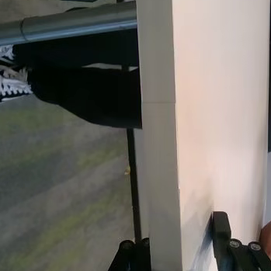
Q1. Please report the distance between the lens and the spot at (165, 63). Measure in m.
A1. roughly 0.13 m

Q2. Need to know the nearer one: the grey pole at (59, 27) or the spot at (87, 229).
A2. the grey pole at (59, 27)

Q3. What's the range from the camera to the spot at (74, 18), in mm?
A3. roughly 353 mm

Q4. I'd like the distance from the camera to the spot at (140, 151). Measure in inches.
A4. roughly 65 in

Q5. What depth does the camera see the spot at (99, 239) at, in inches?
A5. roughly 58 in

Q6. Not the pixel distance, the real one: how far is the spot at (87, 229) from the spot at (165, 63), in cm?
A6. roughly 135 cm

